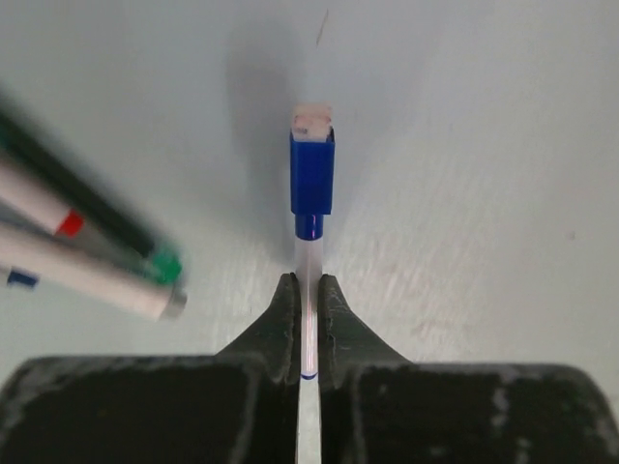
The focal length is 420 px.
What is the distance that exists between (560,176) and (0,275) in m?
0.197

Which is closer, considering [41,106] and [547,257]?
[41,106]

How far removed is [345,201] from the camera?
0.481 feet

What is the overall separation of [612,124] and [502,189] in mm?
42

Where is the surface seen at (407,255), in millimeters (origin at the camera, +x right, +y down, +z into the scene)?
(38, 9, 162)

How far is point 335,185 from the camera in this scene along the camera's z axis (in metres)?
0.143

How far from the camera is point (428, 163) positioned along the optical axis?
0.142 m

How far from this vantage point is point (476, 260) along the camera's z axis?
0.166 meters

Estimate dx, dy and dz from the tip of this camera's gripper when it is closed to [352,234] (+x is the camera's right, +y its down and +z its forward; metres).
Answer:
(0.015, -0.017, 0.005)

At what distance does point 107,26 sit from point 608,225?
0.190 m

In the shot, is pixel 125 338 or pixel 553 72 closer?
pixel 553 72

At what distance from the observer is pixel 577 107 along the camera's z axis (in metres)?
0.137

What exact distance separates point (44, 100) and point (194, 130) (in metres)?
0.042

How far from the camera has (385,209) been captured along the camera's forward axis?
0.491 ft

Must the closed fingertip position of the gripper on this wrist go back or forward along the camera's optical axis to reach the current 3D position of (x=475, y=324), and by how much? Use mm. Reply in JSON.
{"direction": "forward", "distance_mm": 36}

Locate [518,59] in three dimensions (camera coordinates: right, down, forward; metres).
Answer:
(0.065, -0.054, 0.127)

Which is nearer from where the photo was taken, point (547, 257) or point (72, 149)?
point (72, 149)

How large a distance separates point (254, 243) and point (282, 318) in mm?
56

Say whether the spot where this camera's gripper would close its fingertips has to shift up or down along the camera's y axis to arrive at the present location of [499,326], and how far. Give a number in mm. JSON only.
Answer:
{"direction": "down", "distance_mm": 25}

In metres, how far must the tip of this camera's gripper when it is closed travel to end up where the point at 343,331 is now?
0.059

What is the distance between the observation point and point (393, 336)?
18.4 cm

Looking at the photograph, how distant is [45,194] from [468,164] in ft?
0.449

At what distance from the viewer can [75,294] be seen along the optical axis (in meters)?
0.155

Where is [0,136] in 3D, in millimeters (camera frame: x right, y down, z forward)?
(-86, -26, 116)

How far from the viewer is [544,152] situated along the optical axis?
0.144 metres
